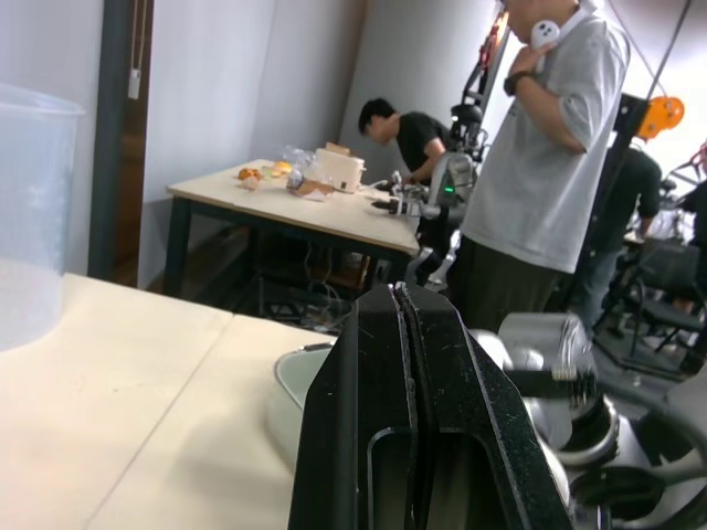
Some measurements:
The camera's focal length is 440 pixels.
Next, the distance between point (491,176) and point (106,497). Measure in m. 1.135
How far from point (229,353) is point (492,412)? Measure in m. 0.544
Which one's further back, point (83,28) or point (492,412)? point (83,28)
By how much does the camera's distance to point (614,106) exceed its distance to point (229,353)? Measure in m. 0.479
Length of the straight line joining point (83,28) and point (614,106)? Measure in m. 1.272
